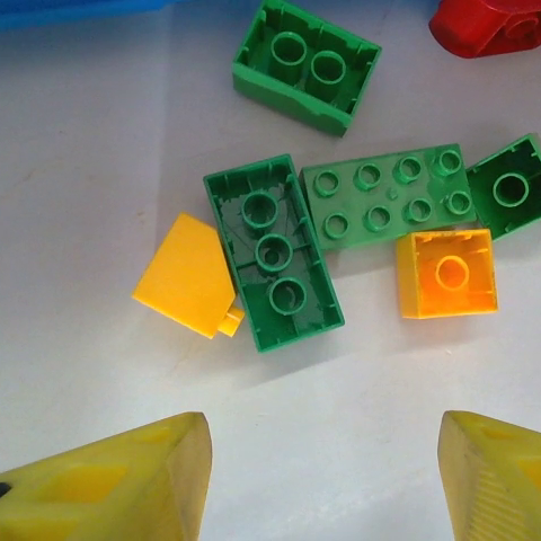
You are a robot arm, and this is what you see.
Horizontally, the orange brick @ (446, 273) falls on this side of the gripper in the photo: right
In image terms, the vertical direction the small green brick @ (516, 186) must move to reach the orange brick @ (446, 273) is down.
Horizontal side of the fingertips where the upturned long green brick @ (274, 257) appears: left
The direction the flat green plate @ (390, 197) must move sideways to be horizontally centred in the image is left.
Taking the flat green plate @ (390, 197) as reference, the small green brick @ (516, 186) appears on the right side in the photo.
